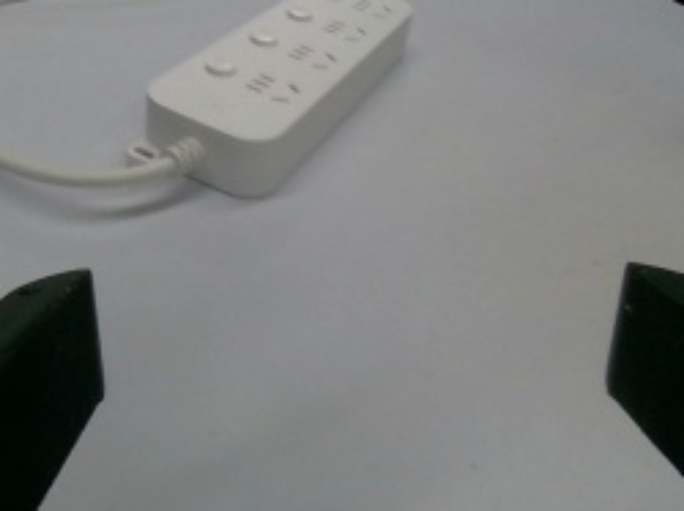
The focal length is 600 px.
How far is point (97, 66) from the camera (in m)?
0.33
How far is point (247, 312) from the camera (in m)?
0.22
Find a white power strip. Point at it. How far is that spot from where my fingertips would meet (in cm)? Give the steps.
Where the fingertips would meet: pixel (344, 299), depth ≈ 11.4 cm
White power strip: pixel (266, 88), depth ≈ 27.7 cm
Forward = object depth − fingertip depth = 27.7 − 11.4 = 16.3 cm
Right of the fingertips ≈ -2.2 cm
Down from the fingertips ≈ -8.7 cm
Straight-line distance = √(forward² + right² + down²) = √(16.3² + (-2.2)² + (-8.7)²) = 18.6 cm
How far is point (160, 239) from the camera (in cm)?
24.4
